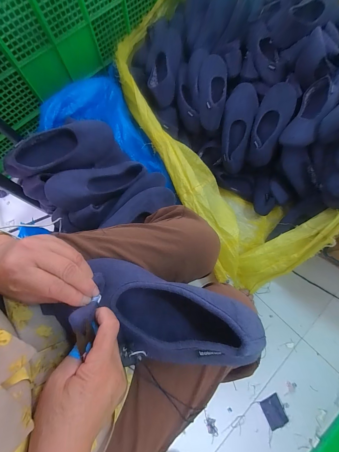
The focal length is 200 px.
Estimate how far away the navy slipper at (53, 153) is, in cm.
49.6
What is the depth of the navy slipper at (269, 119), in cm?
68.0
